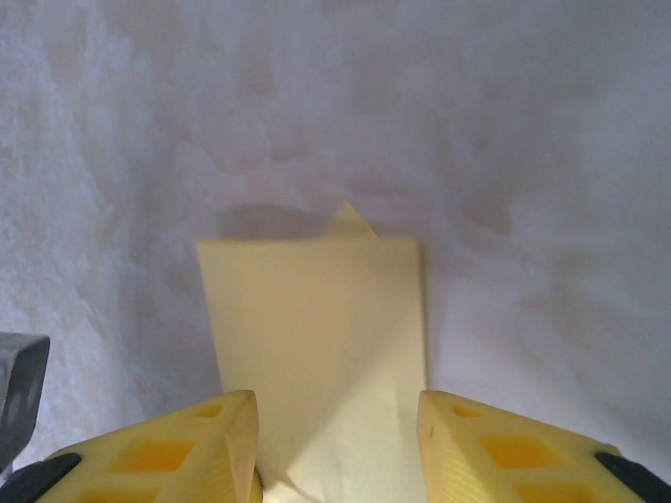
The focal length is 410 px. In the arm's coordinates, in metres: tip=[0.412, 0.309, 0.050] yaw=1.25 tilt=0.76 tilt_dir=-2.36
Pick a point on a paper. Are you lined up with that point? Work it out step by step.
Paper: at (318, 324)
Going straight down, the gripper lands at: (421, 361)
Offset right in the picture: about -0.040 m
Offset up in the picture: about 0.004 m
Picture right, in the arm's axes = (cos(yaw), sin(yaw)) = (cos(1.25), sin(1.25)) = (0.315, 0.949)
Picture up, in the arm's axes = (-sin(yaw), cos(yaw)) = (-0.949, 0.315)
Move = offset right * picture right + offset up * picture up = -0.040 * (0.315, 0.949) + 0.004 * (-0.949, 0.315) = (-0.016, -0.037) m
Goal = tip + move = (0.412, 0.309) + (-0.016, -0.037) = (0.396, 0.272) m
Distance to move = sqrt((-0.016)^2 + (-0.037)^2) = 0.040 m
Lined up (within 0.02 m)? 0.040 >= 0.02, so no
